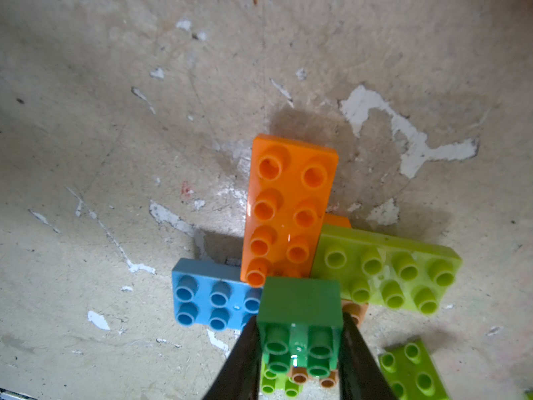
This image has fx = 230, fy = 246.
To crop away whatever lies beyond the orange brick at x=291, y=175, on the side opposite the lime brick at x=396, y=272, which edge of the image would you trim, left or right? left
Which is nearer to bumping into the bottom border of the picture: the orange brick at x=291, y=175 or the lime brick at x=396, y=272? the lime brick
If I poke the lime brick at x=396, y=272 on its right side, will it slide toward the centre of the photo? yes
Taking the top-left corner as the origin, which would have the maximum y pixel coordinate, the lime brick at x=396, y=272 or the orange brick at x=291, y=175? the lime brick
